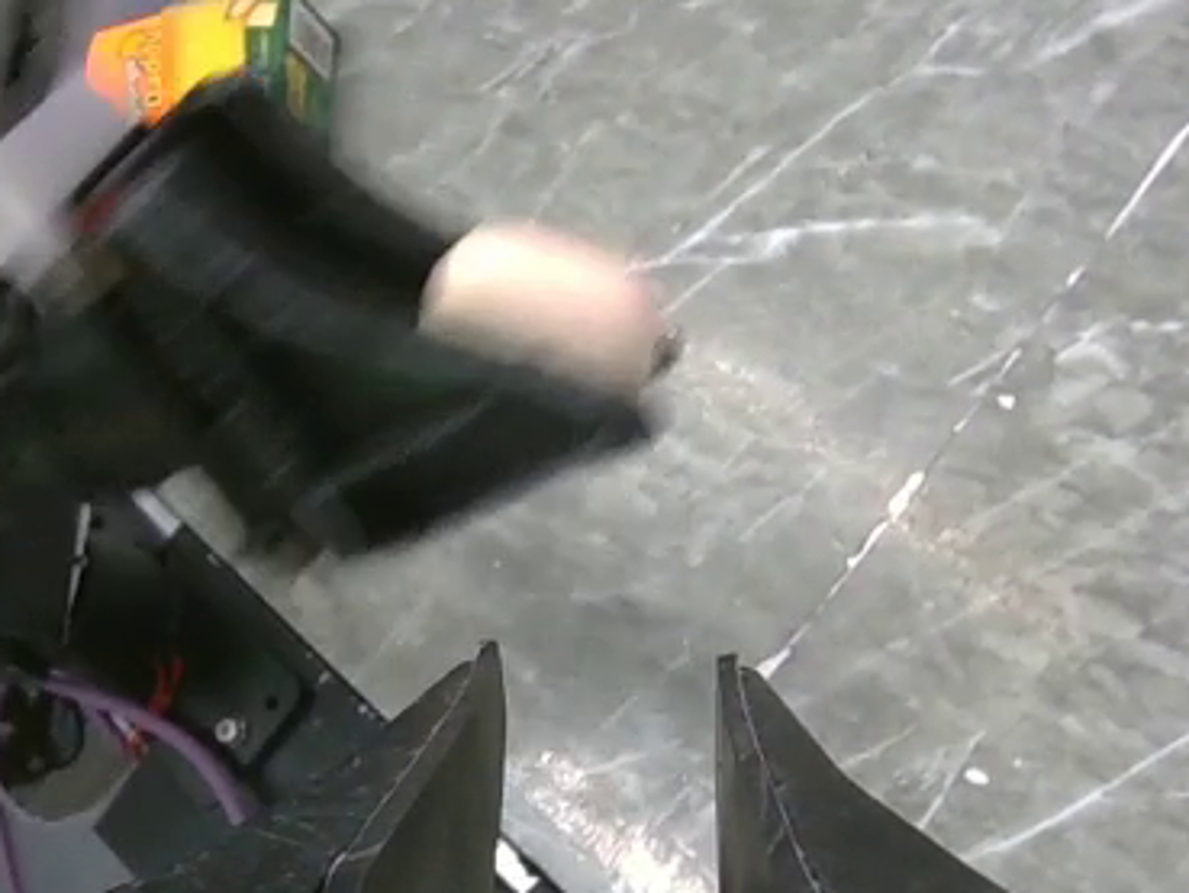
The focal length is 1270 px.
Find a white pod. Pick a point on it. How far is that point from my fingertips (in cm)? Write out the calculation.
Where the fingertips would meet: at (603, 692), depth: about 14.9 cm
White pod: at (536, 298), depth: about 28.8 cm
Forward = object depth - fingertip depth = 28.8 - 14.9 = 13.9 cm
Right of the fingertips: about -2.0 cm
Down from the fingertips: about -7.2 cm
Straight-line distance = sqrt(forward^2 + right^2 + down^2) = sqrt(13.9^2 + (-2.0)^2 + (-7.2)^2) = 15.8 cm
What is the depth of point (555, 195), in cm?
57.9
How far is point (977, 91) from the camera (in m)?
0.52
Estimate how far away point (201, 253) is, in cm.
25.8
